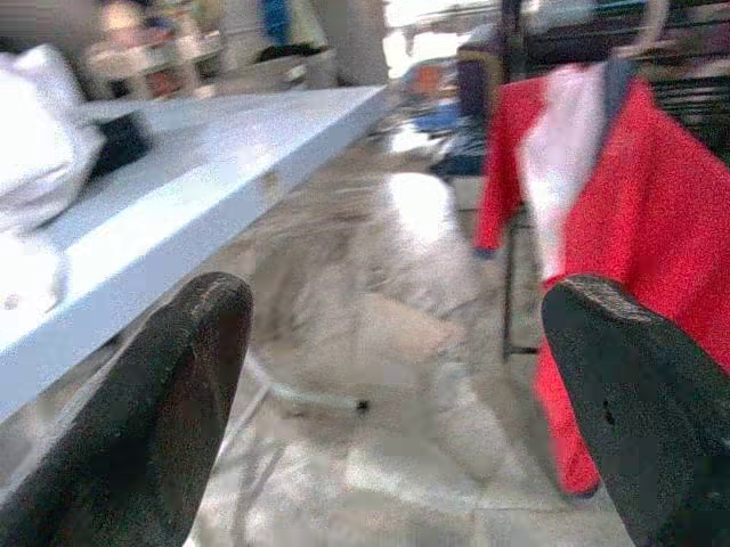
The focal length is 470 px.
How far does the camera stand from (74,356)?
0.339 meters

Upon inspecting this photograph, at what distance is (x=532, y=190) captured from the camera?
0.613 m

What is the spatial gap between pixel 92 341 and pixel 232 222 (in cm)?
17.9

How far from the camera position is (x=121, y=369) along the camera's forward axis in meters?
0.063

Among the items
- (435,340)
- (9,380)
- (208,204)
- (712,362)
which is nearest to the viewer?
(712,362)

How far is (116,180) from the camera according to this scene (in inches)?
22.62

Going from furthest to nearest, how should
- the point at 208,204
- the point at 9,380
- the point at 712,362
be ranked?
the point at 208,204
the point at 9,380
the point at 712,362

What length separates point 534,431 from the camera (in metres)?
0.918

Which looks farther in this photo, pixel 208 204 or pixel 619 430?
pixel 208 204

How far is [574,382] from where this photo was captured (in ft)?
0.297

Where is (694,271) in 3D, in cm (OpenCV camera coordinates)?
(33.3, -0.1, 47.2)

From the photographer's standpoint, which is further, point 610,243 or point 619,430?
point 610,243

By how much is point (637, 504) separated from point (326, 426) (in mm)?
968

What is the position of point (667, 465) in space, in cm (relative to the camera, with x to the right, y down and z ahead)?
(4.1, 2.7, 6.4)

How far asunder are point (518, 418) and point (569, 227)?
0.517m

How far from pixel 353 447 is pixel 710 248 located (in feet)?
2.359

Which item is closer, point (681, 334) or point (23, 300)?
point (681, 334)

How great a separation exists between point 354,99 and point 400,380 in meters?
0.621

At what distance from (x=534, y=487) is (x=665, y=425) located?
90.2 cm

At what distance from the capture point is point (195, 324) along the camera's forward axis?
2.84 inches

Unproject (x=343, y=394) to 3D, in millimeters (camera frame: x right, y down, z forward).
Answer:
(-57, 275, 1043)

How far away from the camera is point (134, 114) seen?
0.649m

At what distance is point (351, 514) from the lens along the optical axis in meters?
0.845
